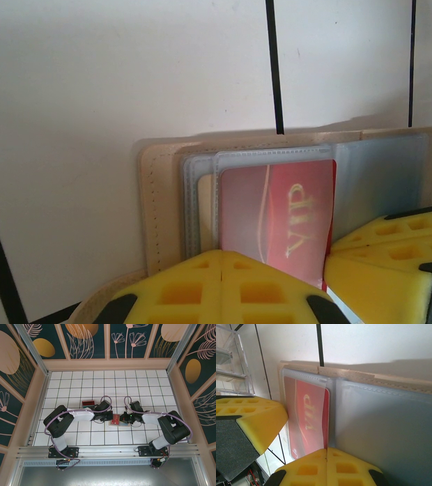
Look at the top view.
- foreground pick, the white tiled table located at (100, 79) vs the red card located at (296, 211): white tiled table
- foreground pick, the point at (254, 175) vs the point at (375, 144): point at (254, 175)
- foreground pick, the point at (258, 148) vs the point at (70, 42): point at (70, 42)
- foreground pick, the point at (26, 210) vs the point at (354, 30): point at (26, 210)
- the point at (35, 246) distance from lens (centimetres): 7.5
- the card holder located at (162, 204) camera range (centimetres): 8.8
